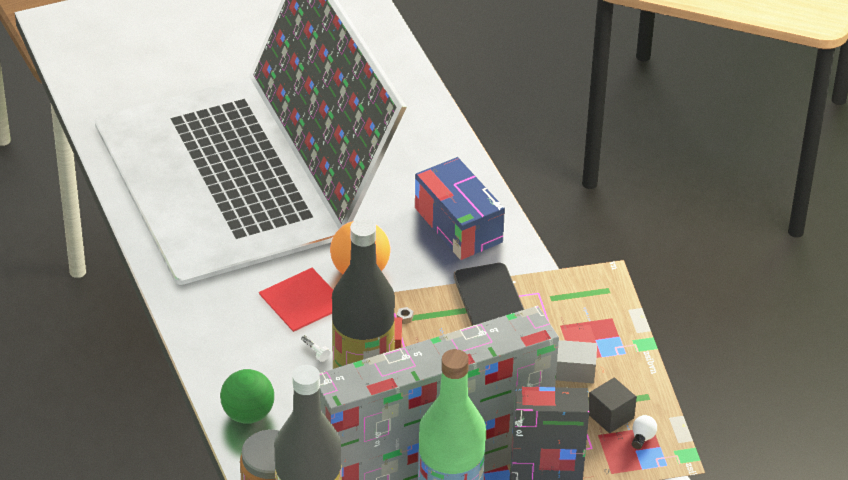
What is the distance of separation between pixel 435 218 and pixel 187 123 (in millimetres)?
399

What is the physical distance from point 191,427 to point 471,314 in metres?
0.982

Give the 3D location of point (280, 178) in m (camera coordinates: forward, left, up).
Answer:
(3.425, 0.196, 0.084)

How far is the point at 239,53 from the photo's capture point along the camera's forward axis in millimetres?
3635

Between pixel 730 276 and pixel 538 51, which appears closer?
pixel 730 276

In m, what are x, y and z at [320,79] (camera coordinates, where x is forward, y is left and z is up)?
(3.412, 0.141, 0.218)

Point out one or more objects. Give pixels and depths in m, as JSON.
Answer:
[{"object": "box", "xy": [459, 208], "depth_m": 3.313}, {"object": "ball", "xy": [247, 396], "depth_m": 3.073}]

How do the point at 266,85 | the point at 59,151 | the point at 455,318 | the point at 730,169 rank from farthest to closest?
the point at 730,169 > the point at 59,151 > the point at 266,85 > the point at 455,318

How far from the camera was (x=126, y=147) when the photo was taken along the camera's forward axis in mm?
3467

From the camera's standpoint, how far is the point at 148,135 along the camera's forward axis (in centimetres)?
348.5

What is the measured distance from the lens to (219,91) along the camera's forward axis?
139.97 inches

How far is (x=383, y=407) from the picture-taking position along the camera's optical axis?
9.526ft

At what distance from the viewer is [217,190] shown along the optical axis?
340.6 centimetres

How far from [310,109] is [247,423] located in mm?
525

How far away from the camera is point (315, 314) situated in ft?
10.671

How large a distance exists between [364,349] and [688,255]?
148.7 cm

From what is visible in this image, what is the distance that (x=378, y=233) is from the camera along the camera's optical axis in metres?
3.273
